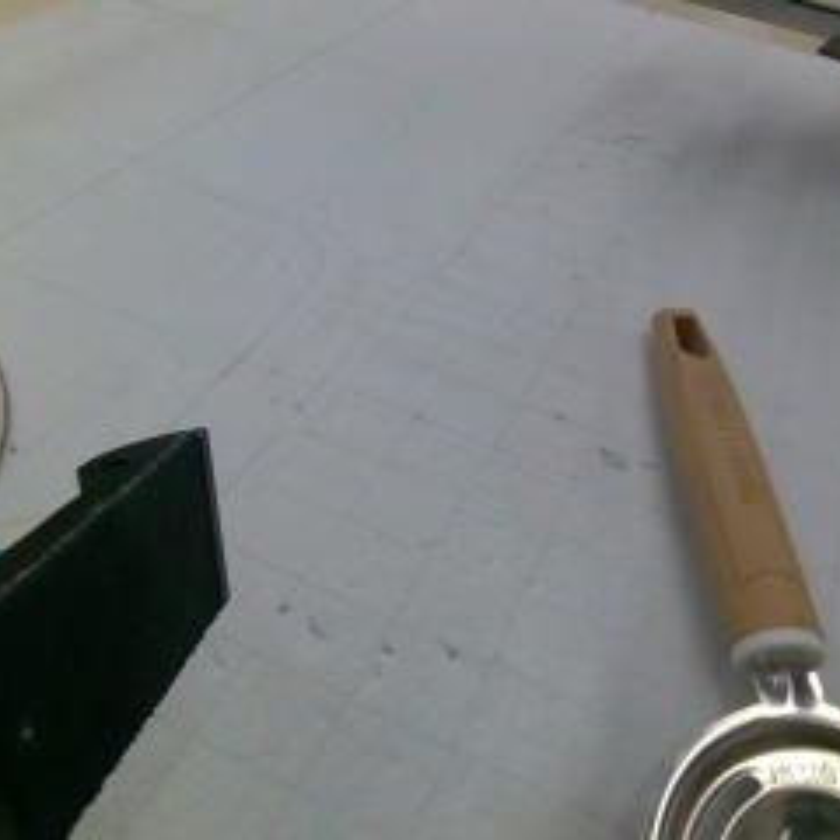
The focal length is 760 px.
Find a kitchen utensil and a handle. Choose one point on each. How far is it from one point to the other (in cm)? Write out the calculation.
Kitchen utensil: at (792, 771), depth ~ 14.8 cm
Handle: at (771, 631), depth ~ 15.8 cm
Offset across the image ~ 2.5 cm
Depth offset = 15.8 - 14.8 = 1.0 cm
Straight-line distance = sqrt(offset across the image**2 + depth offset**2) = sqrt(2.5**2 + 1.0**2) = 2.7 cm
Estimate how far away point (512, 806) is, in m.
0.147
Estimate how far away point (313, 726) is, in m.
0.152
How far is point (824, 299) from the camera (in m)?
0.282
